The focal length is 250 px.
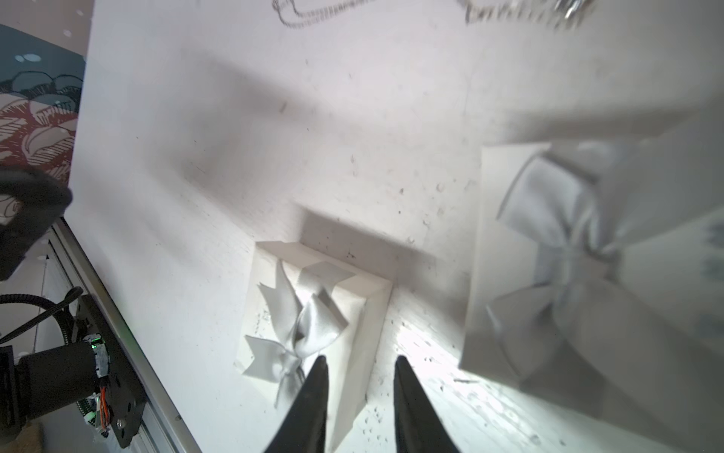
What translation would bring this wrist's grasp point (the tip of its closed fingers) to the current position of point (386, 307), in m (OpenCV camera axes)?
(0.014, -0.008, 0.043)

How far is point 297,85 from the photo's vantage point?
0.566 ft

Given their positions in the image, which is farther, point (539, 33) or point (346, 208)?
point (346, 208)

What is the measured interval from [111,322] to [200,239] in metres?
0.231

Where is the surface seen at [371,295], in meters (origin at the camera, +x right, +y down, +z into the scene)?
(0.005, 0.030, 0.116)

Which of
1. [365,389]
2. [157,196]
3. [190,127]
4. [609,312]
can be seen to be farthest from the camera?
[157,196]

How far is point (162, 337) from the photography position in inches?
10.42

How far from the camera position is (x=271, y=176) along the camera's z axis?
0.604ft

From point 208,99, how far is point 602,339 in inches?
11.17

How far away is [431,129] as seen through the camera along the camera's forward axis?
0.421 ft

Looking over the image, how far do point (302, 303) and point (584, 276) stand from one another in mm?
104

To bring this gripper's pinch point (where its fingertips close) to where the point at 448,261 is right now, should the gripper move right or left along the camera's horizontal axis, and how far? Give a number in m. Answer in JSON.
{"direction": "right", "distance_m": 0.043}

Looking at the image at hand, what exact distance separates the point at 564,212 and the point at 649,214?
17 millimetres

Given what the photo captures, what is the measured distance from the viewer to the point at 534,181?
0.247ft

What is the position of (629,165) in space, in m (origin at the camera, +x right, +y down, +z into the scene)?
(0.070, -0.014, 0.066)

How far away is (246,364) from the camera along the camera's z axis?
0.140 meters

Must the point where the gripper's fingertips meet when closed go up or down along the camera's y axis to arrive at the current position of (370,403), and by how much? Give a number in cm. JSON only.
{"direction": "down", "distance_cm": 4.6}

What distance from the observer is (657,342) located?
0.206 feet

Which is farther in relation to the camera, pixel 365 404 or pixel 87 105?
pixel 87 105

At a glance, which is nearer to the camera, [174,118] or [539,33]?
[539,33]

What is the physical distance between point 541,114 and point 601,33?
0.104ft

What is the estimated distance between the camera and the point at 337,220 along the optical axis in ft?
0.511

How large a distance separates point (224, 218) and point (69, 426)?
1.623ft

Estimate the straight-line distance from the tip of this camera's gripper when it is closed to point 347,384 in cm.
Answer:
2.9

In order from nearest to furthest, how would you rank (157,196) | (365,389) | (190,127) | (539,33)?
(539,33), (365,389), (190,127), (157,196)

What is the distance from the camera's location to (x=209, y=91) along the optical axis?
8.79 inches

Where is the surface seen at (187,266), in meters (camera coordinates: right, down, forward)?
(-0.163, 0.038, 0.240)
